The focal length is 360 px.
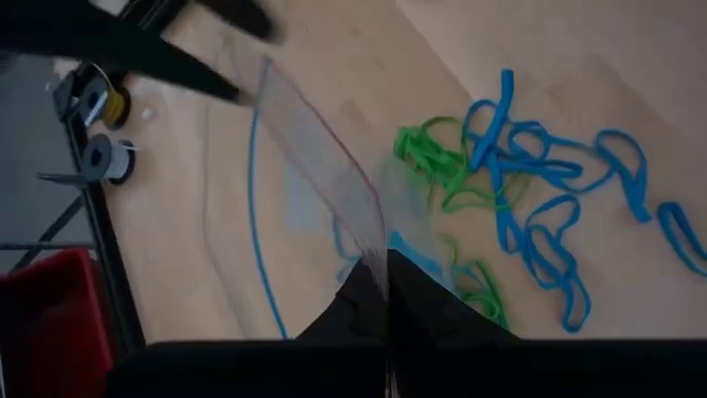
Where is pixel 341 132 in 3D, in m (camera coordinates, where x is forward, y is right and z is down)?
(0.354, -0.014, -0.069)

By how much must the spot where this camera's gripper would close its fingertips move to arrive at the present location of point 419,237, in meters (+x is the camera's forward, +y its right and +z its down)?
(0.198, 0.044, 0.011)

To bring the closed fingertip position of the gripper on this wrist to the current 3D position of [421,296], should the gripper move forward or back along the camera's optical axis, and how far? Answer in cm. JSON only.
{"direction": "back", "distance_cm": 3.6}

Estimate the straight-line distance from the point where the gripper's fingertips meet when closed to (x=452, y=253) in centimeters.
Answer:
19.9

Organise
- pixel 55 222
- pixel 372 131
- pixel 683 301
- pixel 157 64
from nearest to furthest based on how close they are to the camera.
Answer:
pixel 157 64, pixel 683 301, pixel 372 131, pixel 55 222

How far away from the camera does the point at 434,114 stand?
31.5 centimetres

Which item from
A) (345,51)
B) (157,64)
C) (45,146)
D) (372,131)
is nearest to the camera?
(157,64)

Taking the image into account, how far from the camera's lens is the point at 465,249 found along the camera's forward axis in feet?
0.952

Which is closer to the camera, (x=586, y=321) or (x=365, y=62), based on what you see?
(x=586, y=321)

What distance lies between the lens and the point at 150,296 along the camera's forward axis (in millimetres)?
449

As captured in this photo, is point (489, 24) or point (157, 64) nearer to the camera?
point (157, 64)

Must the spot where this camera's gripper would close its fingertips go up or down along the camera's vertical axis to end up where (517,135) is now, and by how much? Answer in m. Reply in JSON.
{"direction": "up", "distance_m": 0.072}

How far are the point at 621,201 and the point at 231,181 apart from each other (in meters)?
0.369

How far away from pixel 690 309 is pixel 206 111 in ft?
1.614

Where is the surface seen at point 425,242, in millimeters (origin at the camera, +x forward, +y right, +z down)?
(305, 60, 34)

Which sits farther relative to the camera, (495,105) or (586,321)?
(495,105)

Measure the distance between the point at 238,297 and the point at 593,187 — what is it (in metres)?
0.347

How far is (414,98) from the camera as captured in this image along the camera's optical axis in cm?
32.5

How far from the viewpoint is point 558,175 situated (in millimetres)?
264

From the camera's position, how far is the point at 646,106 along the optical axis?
0.248 meters

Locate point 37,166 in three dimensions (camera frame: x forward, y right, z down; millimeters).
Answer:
(2012, -1815, -204)

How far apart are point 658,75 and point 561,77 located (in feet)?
0.196

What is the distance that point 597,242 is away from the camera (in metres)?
0.251

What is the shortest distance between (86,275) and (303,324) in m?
1.117

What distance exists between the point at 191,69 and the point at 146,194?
454mm

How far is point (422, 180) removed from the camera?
31.1 cm

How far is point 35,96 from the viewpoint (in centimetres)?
211.2
